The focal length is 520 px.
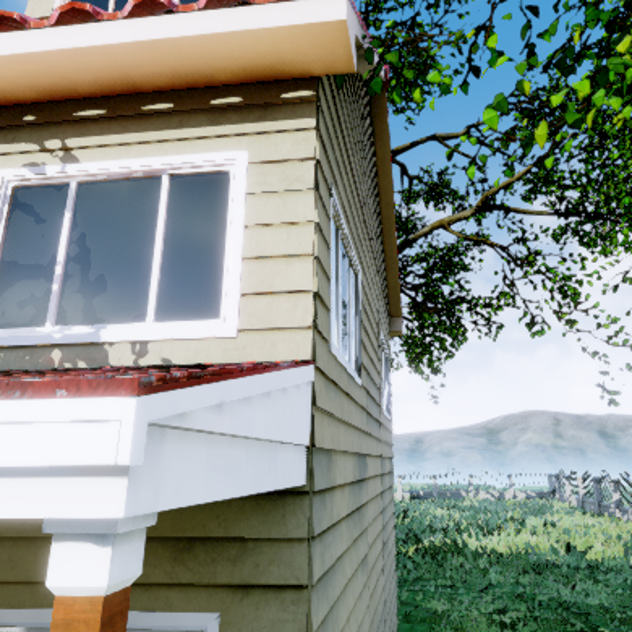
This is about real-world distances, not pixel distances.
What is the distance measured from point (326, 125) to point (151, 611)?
3.54 m

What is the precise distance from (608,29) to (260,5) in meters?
2.69

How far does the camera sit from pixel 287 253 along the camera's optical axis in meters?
3.54

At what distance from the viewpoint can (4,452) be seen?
1.31 metres

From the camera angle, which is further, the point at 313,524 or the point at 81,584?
the point at 313,524

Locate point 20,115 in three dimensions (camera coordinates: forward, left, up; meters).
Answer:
(4.35, 2.33, 1.60)

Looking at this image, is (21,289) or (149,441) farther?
(21,289)

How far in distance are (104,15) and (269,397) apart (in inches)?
122

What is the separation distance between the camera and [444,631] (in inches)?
403

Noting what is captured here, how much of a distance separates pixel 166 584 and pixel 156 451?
7.03 feet

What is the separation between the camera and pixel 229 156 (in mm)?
3849

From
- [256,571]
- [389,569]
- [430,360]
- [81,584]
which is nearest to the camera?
[81,584]

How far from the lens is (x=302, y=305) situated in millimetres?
3428

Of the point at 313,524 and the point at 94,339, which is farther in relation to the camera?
the point at 94,339

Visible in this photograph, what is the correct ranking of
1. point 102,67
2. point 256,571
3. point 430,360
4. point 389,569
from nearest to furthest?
point 256,571, point 102,67, point 389,569, point 430,360

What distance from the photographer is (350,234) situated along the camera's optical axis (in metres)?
5.43

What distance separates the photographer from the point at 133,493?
4.31 ft

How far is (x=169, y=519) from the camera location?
3229 mm

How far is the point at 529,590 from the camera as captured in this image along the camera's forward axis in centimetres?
1327

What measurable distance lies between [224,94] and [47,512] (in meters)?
3.47

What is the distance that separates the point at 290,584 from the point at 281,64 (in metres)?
3.46

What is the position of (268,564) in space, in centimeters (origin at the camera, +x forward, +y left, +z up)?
(304, 26, -143)

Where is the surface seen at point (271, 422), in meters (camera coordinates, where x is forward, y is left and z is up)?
(2.39, 0.19, -0.48)
